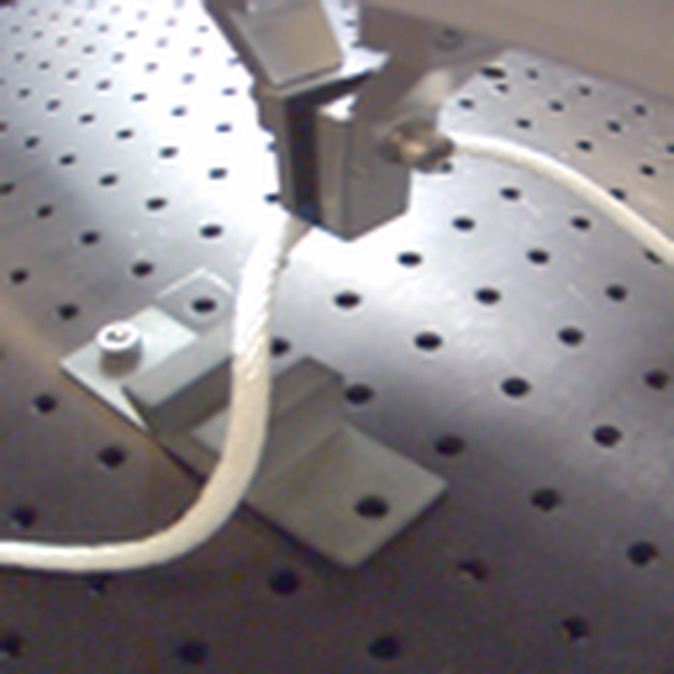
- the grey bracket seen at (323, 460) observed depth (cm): 14.0
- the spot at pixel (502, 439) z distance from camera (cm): 14.7
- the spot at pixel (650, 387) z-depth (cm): 15.7
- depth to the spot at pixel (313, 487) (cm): 13.5
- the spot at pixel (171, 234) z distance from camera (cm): 19.5
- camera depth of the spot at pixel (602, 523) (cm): 13.2
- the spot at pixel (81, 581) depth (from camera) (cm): 12.3
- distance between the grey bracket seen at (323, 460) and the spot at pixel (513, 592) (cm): 4.9
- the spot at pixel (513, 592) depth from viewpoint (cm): 12.2
